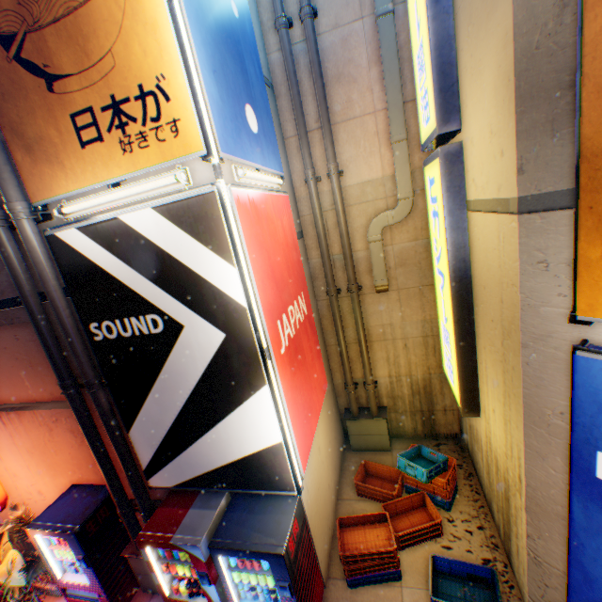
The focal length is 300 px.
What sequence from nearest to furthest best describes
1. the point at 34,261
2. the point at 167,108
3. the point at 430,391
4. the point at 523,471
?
1. the point at 167,108
2. the point at 523,471
3. the point at 34,261
4. the point at 430,391

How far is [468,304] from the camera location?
4895 mm

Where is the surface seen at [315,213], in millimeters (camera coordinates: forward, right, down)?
(6453, 313, -1886)

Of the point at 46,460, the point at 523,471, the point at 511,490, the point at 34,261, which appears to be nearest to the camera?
the point at 523,471

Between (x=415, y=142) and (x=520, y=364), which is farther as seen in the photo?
(x=415, y=142)

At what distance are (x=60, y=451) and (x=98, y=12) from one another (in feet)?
22.6

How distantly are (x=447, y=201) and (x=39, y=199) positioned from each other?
563 centimetres

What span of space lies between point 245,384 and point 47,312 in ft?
10.5

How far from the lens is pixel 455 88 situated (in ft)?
13.5

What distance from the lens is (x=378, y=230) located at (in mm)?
6523

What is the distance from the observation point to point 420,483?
6199mm

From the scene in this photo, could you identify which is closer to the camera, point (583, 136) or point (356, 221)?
point (583, 136)

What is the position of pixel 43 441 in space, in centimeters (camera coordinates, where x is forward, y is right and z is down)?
(577, -493, 269)

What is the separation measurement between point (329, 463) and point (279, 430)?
3.08 m

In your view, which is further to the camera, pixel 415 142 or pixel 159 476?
pixel 415 142

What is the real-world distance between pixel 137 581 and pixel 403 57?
36.4 feet

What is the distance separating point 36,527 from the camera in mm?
5051

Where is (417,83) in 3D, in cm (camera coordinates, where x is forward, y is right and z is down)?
(525, 203, -380)

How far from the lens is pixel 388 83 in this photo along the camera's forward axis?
5.70m

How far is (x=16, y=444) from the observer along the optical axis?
19.7ft

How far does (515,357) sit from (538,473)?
1427mm

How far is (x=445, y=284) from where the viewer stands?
5.27m

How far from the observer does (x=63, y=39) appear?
3.22 metres
